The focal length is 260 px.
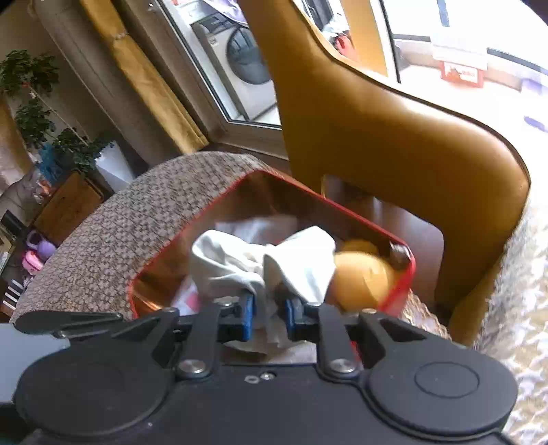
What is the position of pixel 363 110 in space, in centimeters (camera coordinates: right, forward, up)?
(17.2, 40.2, 22.4)

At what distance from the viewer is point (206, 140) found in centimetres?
149.7

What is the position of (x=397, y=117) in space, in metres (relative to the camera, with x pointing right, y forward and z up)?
(0.219, 0.362, 0.198)

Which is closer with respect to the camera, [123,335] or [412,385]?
[412,385]

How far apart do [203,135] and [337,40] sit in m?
1.299

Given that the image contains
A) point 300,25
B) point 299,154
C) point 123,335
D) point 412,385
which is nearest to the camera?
point 412,385

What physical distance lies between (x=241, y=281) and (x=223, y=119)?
1.456 m

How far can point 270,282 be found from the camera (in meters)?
0.126

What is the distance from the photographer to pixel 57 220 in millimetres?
1257

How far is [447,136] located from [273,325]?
0.389 m

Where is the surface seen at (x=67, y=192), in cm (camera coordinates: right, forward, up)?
(-130.5, 125.4, 26.7)

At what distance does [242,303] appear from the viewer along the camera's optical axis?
0.391 ft

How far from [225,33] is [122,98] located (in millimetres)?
735

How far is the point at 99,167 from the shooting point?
1.336 metres

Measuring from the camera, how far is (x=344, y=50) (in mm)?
1546

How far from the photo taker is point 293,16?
0.374m

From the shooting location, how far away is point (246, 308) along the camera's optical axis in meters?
0.116

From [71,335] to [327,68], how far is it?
0.554m

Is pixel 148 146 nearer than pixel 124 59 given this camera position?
No

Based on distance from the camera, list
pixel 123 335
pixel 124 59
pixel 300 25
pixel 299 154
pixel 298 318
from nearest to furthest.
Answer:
1. pixel 123 335
2. pixel 298 318
3. pixel 300 25
4. pixel 299 154
5. pixel 124 59

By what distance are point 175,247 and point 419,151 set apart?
0.392m

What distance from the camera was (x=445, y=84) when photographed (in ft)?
3.779

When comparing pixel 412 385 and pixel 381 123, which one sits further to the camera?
pixel 381 123
